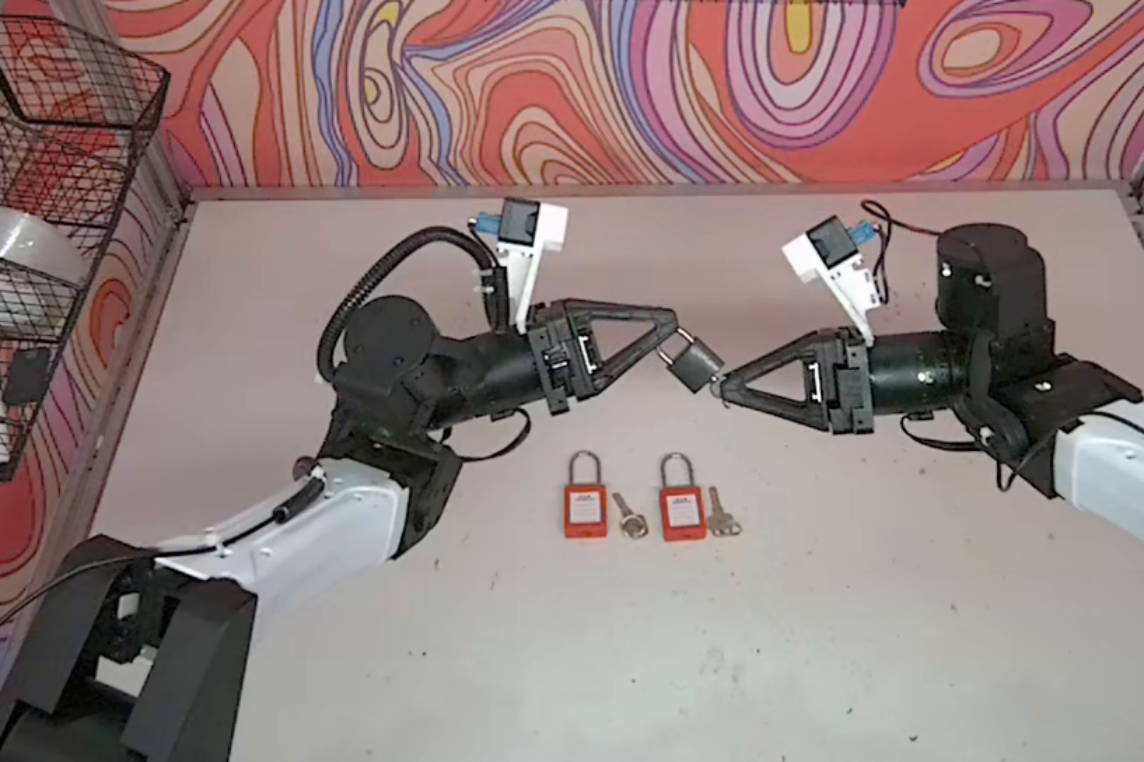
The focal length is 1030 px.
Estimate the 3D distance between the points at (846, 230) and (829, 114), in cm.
52.9
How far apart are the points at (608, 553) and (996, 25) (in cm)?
70.6
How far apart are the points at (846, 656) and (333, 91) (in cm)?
80.0
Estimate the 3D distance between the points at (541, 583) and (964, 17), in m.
0.745
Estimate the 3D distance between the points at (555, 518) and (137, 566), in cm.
50.2
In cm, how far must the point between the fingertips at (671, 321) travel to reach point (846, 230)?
13.9
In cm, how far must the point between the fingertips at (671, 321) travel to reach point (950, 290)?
19.0
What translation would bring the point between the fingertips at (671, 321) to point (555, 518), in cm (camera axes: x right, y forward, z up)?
-9.6, 22.2, -19.0
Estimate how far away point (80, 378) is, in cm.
106.8
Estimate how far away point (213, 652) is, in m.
0.450
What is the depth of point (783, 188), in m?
1.279
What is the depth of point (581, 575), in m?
0.926
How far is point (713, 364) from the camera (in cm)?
73.8
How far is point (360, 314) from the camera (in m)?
0.647
